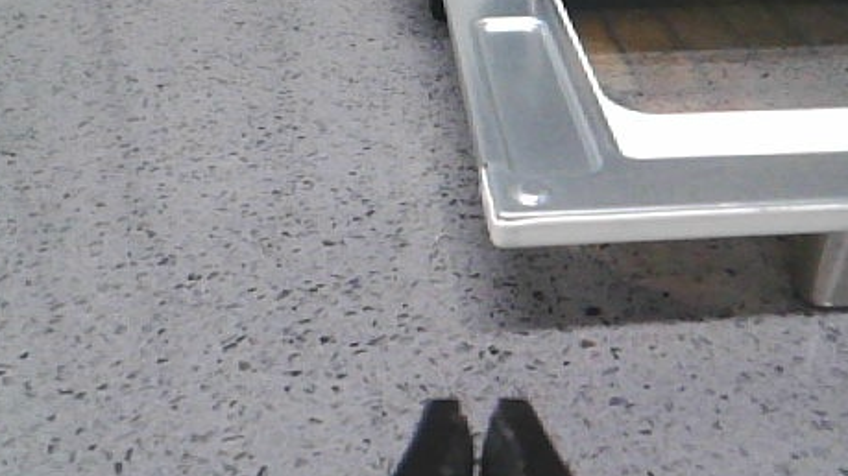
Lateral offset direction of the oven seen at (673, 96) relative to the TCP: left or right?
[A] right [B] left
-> A
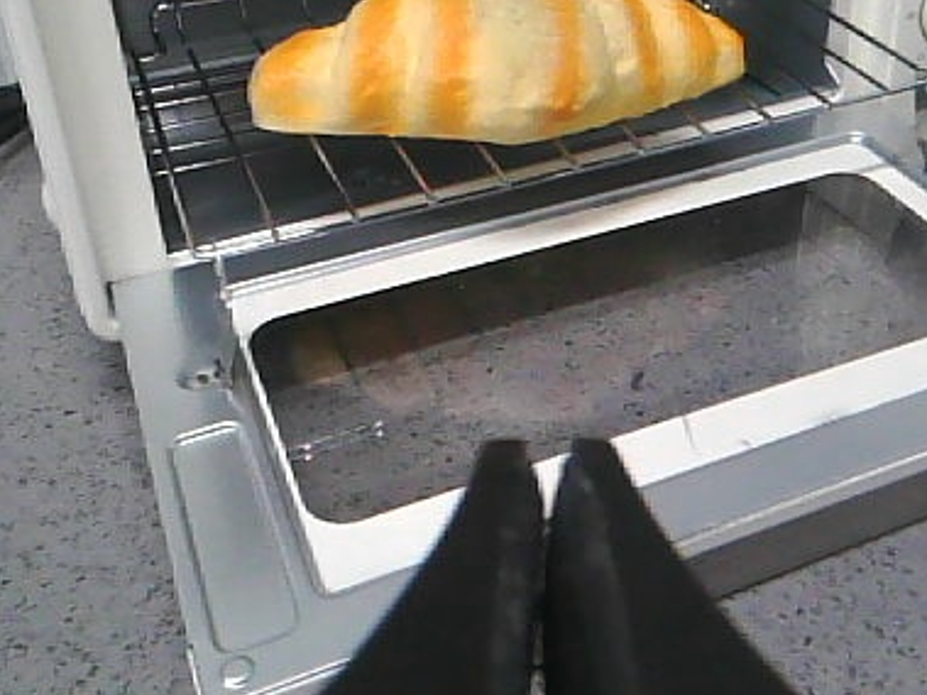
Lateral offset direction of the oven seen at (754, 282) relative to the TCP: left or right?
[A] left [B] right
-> B
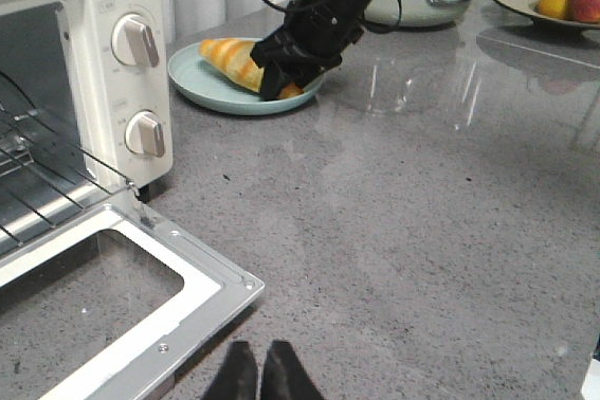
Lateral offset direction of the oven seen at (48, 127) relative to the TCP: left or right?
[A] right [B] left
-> B
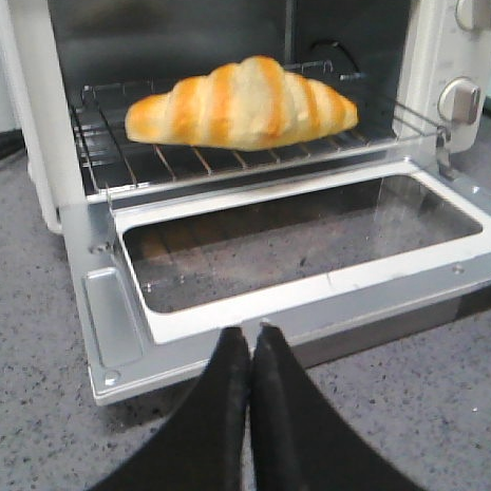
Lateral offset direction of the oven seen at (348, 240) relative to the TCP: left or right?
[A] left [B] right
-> B
